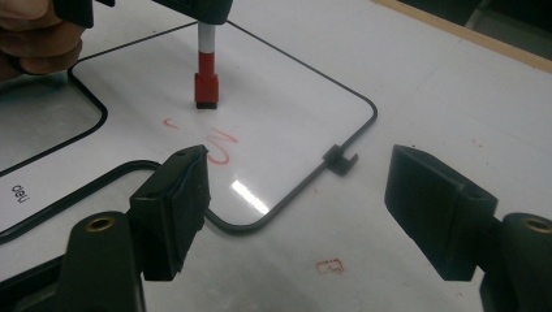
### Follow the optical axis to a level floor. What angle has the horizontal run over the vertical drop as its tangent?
about 41°

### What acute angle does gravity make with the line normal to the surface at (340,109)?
about 0°

